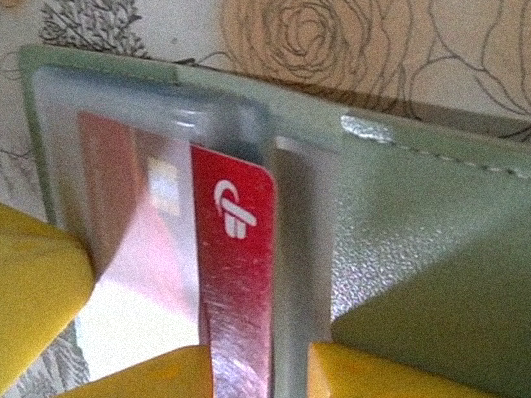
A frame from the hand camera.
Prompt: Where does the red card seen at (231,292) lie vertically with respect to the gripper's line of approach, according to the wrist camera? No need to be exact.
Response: 13mm up.

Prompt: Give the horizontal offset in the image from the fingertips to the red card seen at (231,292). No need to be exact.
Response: 5mm to the left.

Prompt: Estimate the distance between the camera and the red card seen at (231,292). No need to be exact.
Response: 93mm.

